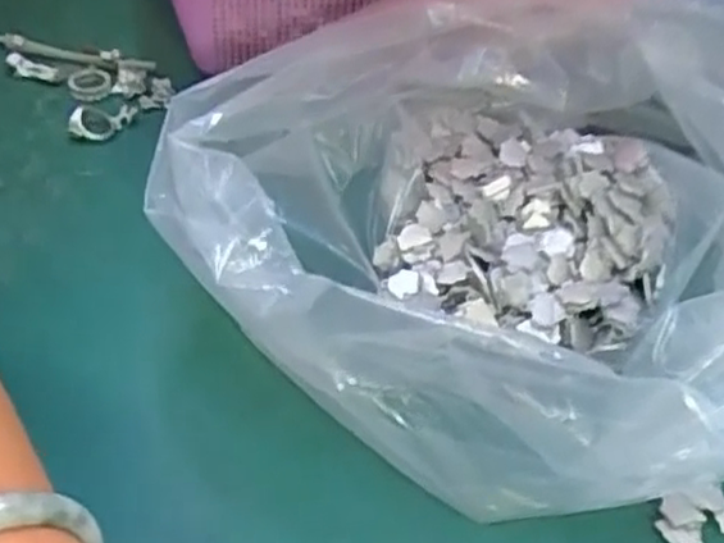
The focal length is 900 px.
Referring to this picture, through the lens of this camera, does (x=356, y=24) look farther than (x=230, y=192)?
Yes

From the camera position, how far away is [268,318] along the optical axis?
11.59 inches

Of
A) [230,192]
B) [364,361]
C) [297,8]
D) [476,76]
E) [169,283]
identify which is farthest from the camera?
[297,8]

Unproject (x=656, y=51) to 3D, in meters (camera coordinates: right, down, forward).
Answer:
(0.129, -0.097, 0.408)

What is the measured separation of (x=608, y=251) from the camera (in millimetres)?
366

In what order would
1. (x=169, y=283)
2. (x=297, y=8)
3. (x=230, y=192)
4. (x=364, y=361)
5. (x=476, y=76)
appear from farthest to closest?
(x=297, y=8) → (x=476, y=76) → (x=169, y=283) → (x=230, y=192) → (x=364, y=361)

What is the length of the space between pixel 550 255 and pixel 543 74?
4.43 inches

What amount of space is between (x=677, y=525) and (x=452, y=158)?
179 millimetres

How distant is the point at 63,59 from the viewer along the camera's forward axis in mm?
505

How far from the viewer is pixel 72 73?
0.498 metres

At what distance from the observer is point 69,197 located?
0.425 m

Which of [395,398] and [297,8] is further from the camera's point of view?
[297,8]

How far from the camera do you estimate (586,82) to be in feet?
1.439

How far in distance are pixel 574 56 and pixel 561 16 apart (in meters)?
0.021

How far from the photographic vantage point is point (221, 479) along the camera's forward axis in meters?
0.325

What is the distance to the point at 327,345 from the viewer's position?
0.959ft

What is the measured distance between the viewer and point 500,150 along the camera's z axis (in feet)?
1.329

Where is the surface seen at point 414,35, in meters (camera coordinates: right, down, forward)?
(0.023, -0.106, 0.407)

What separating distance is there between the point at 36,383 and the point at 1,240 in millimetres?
90

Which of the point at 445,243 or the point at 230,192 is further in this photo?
the point at 445,243

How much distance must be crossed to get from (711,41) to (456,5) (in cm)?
10.7

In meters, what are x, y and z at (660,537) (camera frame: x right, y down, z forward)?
(0.101, 0.091, 0.315)

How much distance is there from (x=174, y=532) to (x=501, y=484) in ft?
0.372
